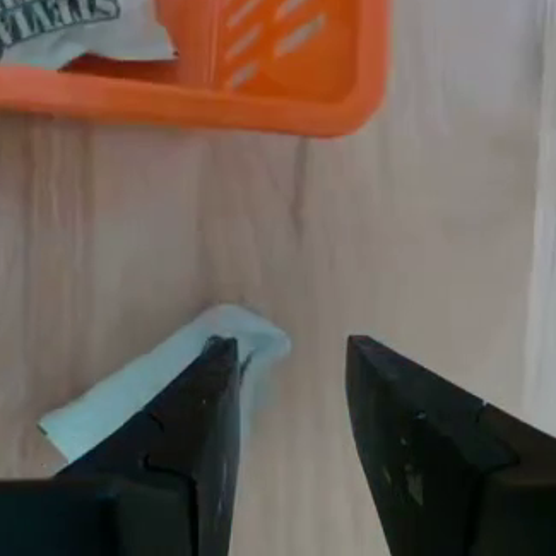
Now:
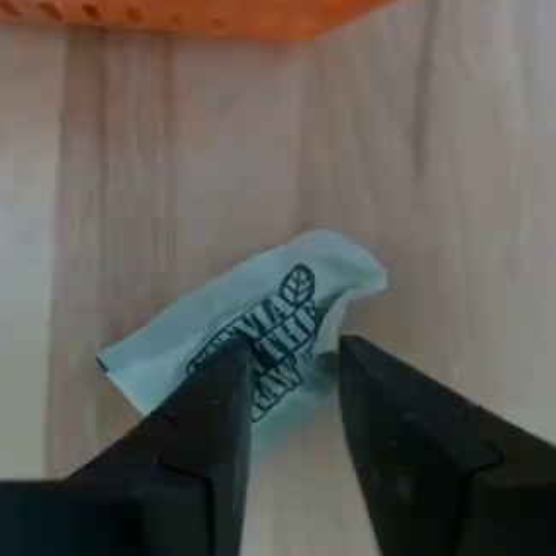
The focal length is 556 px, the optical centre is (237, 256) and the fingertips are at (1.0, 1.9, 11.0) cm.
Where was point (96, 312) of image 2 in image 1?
[21, 364]
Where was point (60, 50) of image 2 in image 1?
out of view
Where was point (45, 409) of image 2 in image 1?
out of view
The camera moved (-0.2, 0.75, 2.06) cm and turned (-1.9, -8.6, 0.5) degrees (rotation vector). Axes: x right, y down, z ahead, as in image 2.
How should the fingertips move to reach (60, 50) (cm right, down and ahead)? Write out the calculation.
Match in image 1: out of view, so can't triangulate
Depth by eye ≈ 10.5 cm
Right of the camera = (x − centre x) × depth ÷ focal length = (60 − 237) × 10.5 ÷ 556 = -3.3 cm
Down from the camera = (y − centre y) × depth ÷ focal length = (50 − 256) × 10.5 ÷ 556 = -3.9 cm
From the fingertips = (right, down, depth) − fingertips = (-3.3, -3.9, 10.5) − (1.0, 1.9, 11.0) = (-4.3, -5.8, -0.5) cm
Between the fingers? no
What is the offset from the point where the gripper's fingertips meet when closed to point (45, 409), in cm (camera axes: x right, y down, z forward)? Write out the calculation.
Match in image 1: out of view, so can't triangulate
Depth by eye ≈ 10.7 cm
Right of the camera = (x − centre x) × depth ÷ focal length = (45 − 237) × 10.7 ÷ 556 = -3.7 cm
Down from the camera = (y − centre y) × depth ÷ focal length = (409 − 256) × 10.7 ÷ 556 = 2.9 cm
From the fingertips = (right, down, depth) − fingertips = (-3.7, 2.9, 10.7) − (1.0, 1.9, 11.0) = (-4.7, 1.0, -0.3) cm
Between the fingers? maybe
